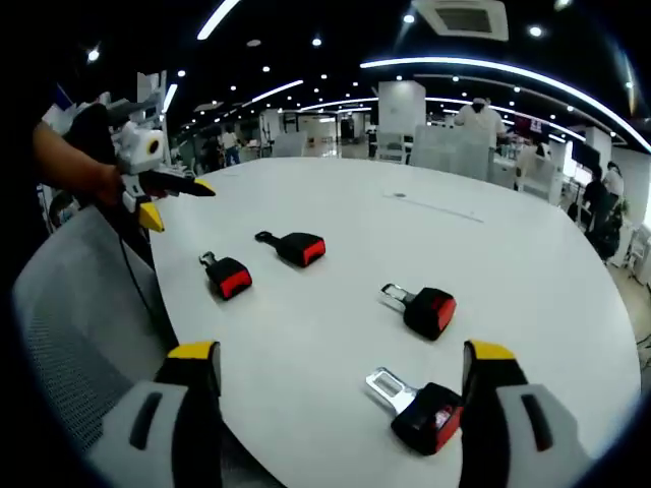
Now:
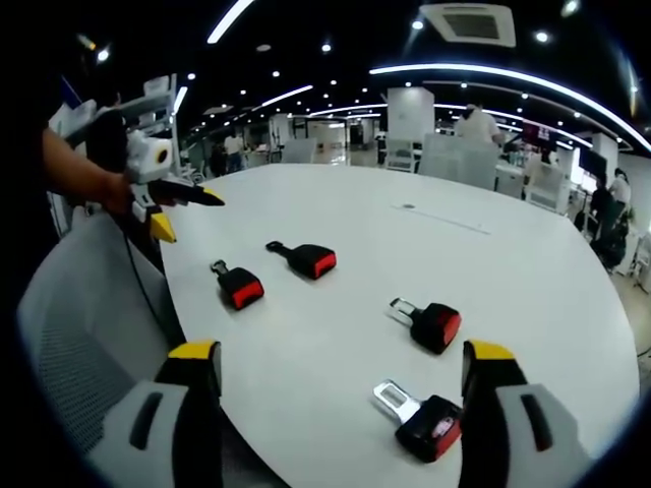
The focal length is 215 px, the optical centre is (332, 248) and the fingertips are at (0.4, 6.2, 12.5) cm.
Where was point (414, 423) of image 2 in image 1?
[410, 413]
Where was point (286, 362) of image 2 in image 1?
[275, 352]
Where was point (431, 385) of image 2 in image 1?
[427, 373]
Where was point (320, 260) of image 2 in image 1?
[309, 248]
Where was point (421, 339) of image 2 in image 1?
[415, 325]
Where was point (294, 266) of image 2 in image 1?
[283, 255]
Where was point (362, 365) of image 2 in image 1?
[354, 353]
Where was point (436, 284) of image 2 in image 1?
[429, 269]
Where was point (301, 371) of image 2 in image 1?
[291, 361]
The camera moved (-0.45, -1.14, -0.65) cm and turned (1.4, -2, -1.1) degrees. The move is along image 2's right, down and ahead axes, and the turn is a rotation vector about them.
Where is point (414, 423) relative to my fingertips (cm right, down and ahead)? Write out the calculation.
Match in image 1: (410, 413)
Lens distortion: too large to triangulate
Estimated depth ~ 11.0 cm
Right of the camera ~ 6.0 cm
Down from the camera ~ 13.0 cm
Offset = (right, down, depth) - fingertips = (6.0, 13.0, 11.0) - (0.4, 6.2, 12.5) = (5.6, 6.8, -1.5) cm
Between the fingers? no
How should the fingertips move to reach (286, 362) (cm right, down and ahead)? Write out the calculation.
Match in image 1: (275, 352)
Lens distortion: too large to triangulate
Estimated depth ~ 19.6 cm
Right of the camera ~ -4.8 cm
Down from the camera ~ 11.8 cm
Offset = (right, down, depth) - fingertips = (-4.8, 11.8, 19.6) - (0.4, 6.2, 12.5) = (-5.2, 5.6, 7.1) cm
Between the fingers? no
